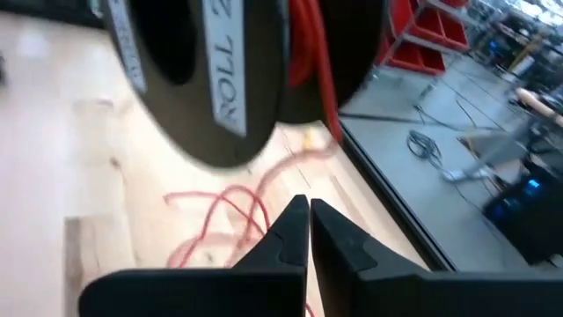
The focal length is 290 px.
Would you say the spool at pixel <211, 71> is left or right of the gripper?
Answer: Left
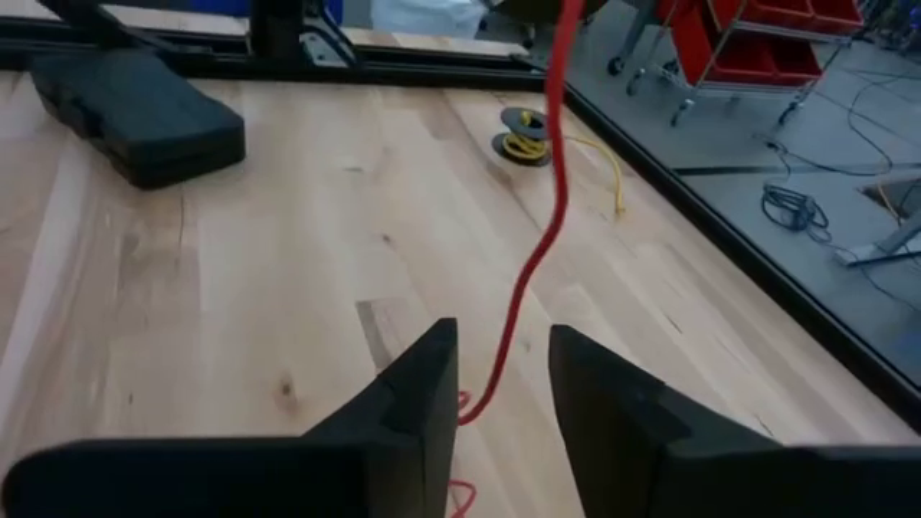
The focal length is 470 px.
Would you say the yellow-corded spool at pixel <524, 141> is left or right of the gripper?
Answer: Right
